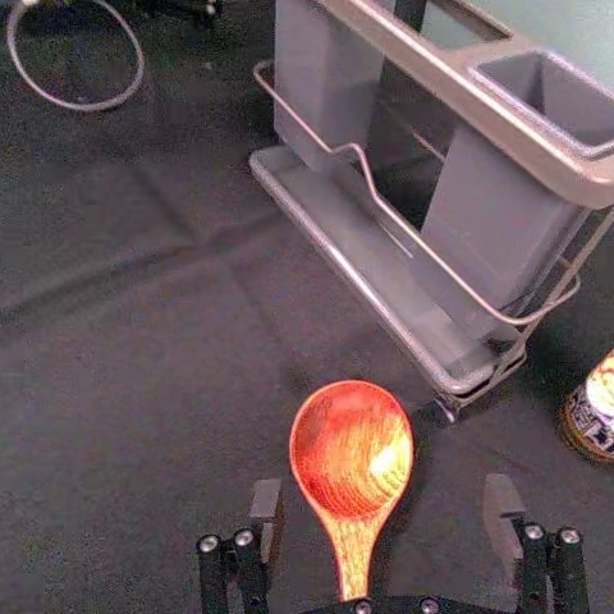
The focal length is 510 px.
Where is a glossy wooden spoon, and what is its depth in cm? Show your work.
Location: (352, 440)
Opposite edges: (309, 504), (411, 465)
Span in the image = sqrt((411 - 309)**2 + (504 - 465)**2) = 109 px
True span ~ 5.2 cm
Depth = focal length * true span / span in the image = 510 * 5.2 / 109 = 24.3 cm
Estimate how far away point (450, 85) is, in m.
0.199
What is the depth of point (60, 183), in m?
0.353
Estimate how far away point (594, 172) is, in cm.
16.9
